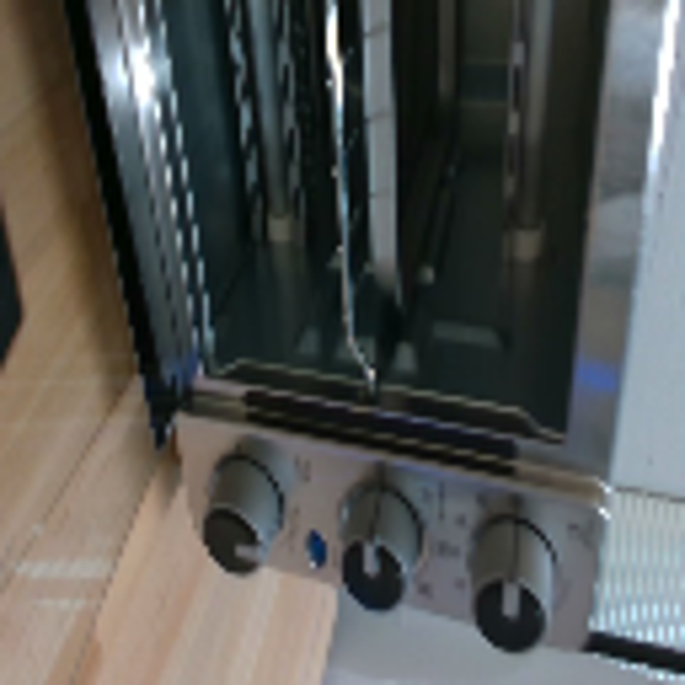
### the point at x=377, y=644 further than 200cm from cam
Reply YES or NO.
NO.

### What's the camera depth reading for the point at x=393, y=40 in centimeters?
25.2cm.

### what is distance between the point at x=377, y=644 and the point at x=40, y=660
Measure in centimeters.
56.1cm.

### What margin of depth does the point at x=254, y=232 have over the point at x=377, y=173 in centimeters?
9.5cm.

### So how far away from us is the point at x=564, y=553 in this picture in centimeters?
28.0cm.

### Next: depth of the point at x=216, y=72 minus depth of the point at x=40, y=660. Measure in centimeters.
6.0cm.

